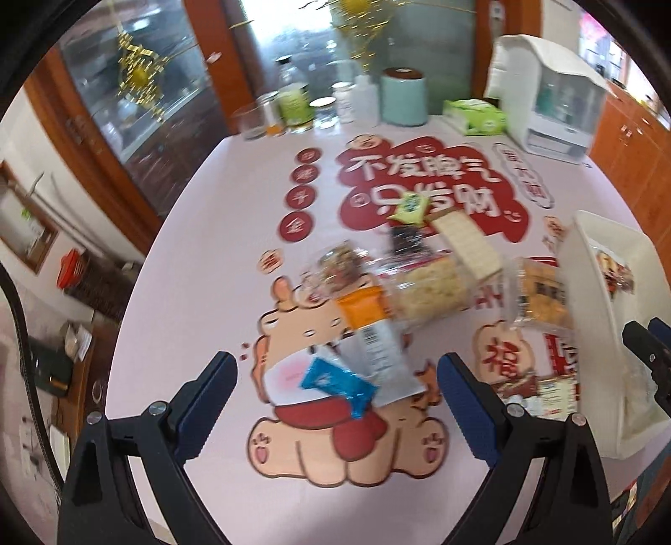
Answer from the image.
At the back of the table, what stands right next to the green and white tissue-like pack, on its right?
A white container with a see-through front stands to its right.
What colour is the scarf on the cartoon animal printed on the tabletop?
The scarf is red.
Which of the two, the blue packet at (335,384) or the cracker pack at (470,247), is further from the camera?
the cracker pack
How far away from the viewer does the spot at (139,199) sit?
0.802 m
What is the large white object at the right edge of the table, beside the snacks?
It is a white rectangular plastic bin or tray.
